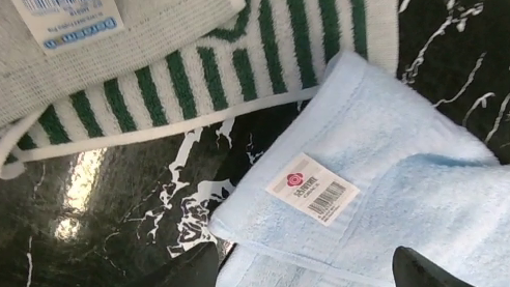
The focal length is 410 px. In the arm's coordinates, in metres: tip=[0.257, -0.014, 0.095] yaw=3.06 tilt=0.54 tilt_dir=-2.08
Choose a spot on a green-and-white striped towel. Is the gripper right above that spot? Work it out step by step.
Green-and-white striped towel: pixel (288, 42)
Going straight down, the gripper lands at: (273, 188)
Offset right in the picture ≈ 0.011 m
Offset up in the picture ≈ 0.072 m
Picture right, in the arm's axes = (cos(yaw), sin(yaw)) = (cos(3.06), sin(3.06)) = (-0.997, 0.082)
Picture up, in the arm's axes = (-sin(yaw), cos(yaw)) = (-0.082, -0.997)
Move = offset right × picture right + offset up × picture up = 0.011 × (-0.997, 0.082) + 0.072 × (-0.082, -0.997) = (-0.017, -0.071) m
Target = tip + move = (0.257, -0.014) + (-0.017, -0.071) = (0.240, -0.085) m
Distance to move = √((-0.017)² + (-0.071)²) = 0.073 m
Lined up (within 0.02 m)? 0.073 ≥ 0.02, so no
